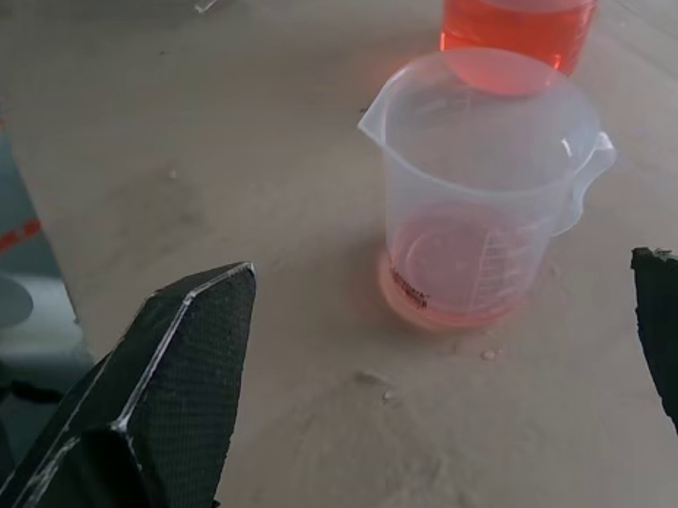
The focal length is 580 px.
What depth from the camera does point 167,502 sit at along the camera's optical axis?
6.7cm

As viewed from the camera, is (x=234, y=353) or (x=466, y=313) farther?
(x=466, y=313)

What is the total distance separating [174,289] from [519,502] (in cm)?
17.1

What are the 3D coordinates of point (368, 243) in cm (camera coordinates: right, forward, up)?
(1.4, 27.7, 0.5)

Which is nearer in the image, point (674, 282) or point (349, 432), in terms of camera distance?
point (674, 282)

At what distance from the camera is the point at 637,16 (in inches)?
14.58

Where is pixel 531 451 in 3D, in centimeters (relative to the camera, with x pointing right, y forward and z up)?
(7.3, 21.3, -7.6)

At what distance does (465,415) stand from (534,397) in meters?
0.029

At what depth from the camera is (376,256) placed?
273 mm

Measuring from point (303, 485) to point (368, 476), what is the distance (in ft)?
0.082

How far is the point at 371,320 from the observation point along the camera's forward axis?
0.834 feet

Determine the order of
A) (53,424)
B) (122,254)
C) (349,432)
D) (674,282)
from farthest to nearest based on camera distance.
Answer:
(122,254) → (349,432) → (674,282) → (53,424)

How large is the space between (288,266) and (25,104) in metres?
0.212

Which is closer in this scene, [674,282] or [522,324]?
[674,282]

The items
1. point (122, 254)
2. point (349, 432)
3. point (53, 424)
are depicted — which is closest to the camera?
point (53, 424)

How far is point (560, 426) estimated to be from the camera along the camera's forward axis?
218 mm

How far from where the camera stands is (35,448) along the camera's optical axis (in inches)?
2.41

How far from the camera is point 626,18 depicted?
1.214 ft

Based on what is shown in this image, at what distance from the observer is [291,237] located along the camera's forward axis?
284mm

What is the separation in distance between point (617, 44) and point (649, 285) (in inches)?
12.68

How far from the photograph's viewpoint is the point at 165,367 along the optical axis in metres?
0.069

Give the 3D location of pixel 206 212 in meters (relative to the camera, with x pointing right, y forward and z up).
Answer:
(-0.068, 0.299, 0.021)

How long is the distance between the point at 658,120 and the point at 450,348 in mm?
191
